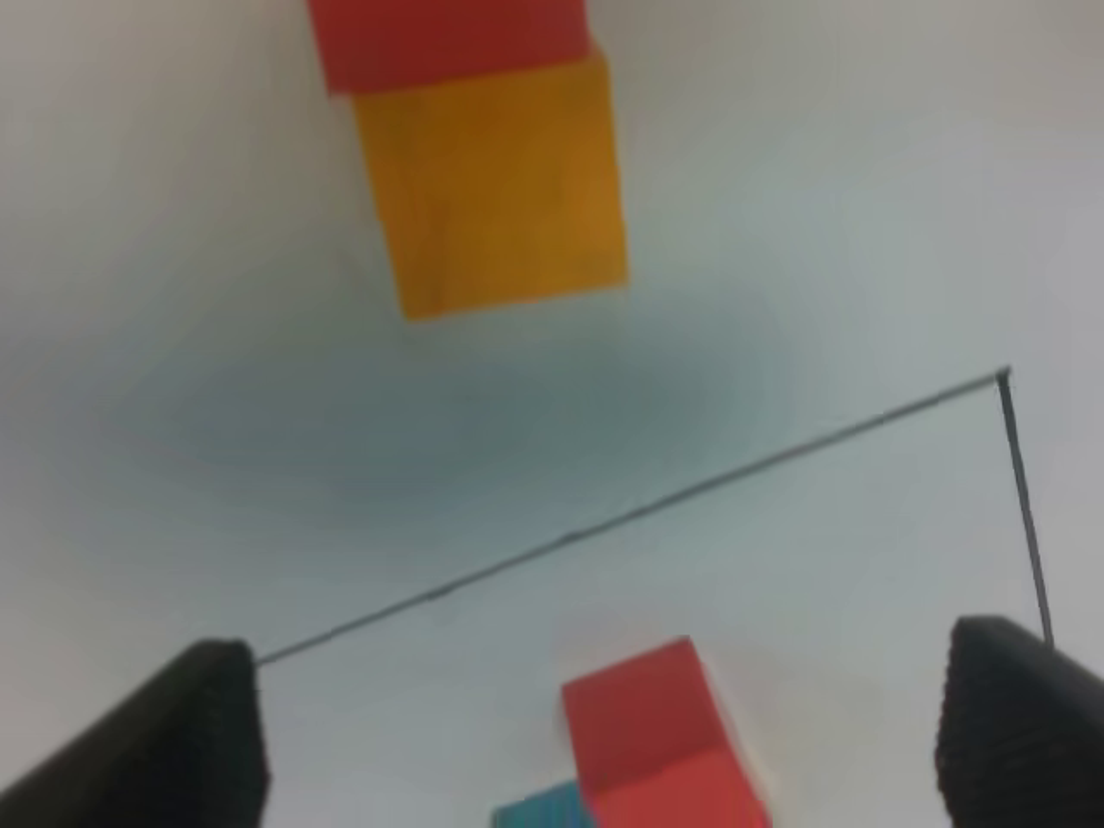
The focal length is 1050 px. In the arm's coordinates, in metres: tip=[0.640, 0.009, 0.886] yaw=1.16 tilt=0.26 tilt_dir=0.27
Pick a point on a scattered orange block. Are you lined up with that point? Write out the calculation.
Scattered orange block: at (492, 171)
Going straight down, the gripper lands at: (459, 249)
Gap right in the image ≈ 0.002 m
Gap up in the image ≈ 0.031 m
Image right, in the arm's axes = (cos(yaw), sin(yaw)) = (cos(1.16), sin(1.16)) = (0.399, 0.917)
Image up, in the arm's axes = (-sin(yaw), cos(yaw)) = (-0.917, 0.399)
Move = gap right × image right + gap up × image up = 0.002 × (0.399, 0.917) + 0.031 × (-0.917, 0.399) = (-0.028, 0.014) m
Target = tip + move = (0.640, 0.009) + (-0.028, 0.014) = (0.612, 0.023) m
Length of the move = √((-0.028)² + 0.014²) = 0.031 m
Lined up (within 0.02 m)? 0.031 ≥ 0.02, so no
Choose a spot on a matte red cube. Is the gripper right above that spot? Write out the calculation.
Matte red cube: at (376, 43)
Going straight down, the gripper lands at: (459, 249)
Gap right in the image ≈ -0.015 m
Gap up in the image ≈ 0.050 m
Image right, in the arm's axes = (cos(yaw), sin(yaw)) = (cos(1.16), sin(1.16)) = (0.399, 0.917)
Image up, in the arm's axes = (-sin(yaw), cos(yaw)) = (-0.917, 0.399)
Move = gap right × image right + gap up × image up = -0.015 × (0.399, 0.917) + 0.050 × (-0.917, 0.399) = (-0.052, 0.006) m
Target = tip + move = (0.640, 0.009) + (-0.052, 0.006) = (0.588, 0.015) m
Length of the move = √((-0.052)² + 0.006²) = 0.052 m
Lined up (within 0.02 m)? 0.052 ≥ 0.02, so no
